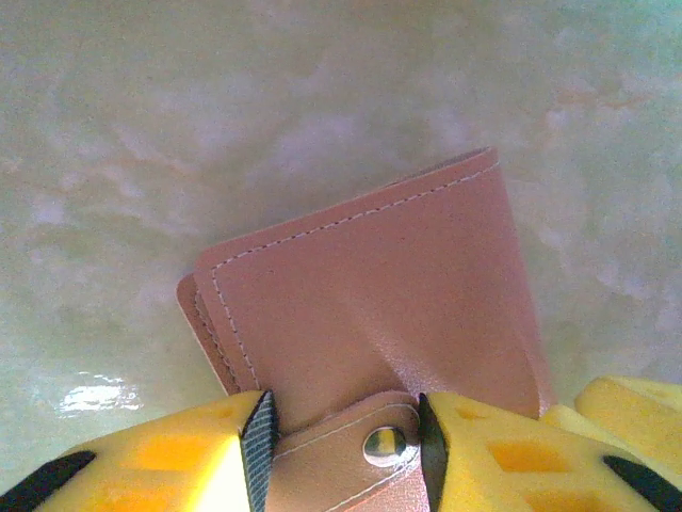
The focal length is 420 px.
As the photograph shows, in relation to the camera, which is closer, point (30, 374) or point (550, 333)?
point (30, 374)

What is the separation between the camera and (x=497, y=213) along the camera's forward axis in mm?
97

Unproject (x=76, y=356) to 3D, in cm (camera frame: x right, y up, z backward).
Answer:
(-5.9, -2.3, -9.3)

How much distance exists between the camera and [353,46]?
0.316ft

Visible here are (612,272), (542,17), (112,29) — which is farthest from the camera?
(612,272)

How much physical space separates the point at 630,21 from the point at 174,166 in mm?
126

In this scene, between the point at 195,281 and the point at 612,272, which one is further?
the point at 612,272

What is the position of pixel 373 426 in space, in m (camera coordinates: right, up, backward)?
(0.007, -0.037, -0.090)

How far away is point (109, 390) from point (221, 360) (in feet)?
0.09

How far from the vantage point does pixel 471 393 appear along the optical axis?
100 millimetres

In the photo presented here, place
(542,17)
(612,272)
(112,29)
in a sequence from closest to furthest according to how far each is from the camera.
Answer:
(112,29), (542,17), (612,272)

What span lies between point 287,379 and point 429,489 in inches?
1.58

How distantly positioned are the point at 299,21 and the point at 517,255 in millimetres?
75

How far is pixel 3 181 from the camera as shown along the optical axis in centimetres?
8.4

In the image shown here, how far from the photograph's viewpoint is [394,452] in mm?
91

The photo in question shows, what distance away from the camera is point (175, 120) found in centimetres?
9.0

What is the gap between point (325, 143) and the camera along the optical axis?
3.89 inches

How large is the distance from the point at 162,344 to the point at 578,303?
0.12 metres

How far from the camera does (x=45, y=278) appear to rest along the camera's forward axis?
0.09 m

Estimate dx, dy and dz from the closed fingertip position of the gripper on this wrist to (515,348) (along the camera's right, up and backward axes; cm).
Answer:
(4.2, 0.7, -0.7)

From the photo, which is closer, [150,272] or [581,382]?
[150,272]

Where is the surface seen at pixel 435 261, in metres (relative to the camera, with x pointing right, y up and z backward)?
(0.021, -0.001, -0.094)

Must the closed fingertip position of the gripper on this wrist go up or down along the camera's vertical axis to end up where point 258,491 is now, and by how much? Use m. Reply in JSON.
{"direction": "down", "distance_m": 0.019}

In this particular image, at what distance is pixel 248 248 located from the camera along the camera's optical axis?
0.09 meters

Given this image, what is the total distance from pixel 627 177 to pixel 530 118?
0.04 meters

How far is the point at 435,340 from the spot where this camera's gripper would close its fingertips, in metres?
0.02

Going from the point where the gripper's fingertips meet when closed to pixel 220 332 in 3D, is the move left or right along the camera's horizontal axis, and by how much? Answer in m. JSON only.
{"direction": "left", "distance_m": 0.026}
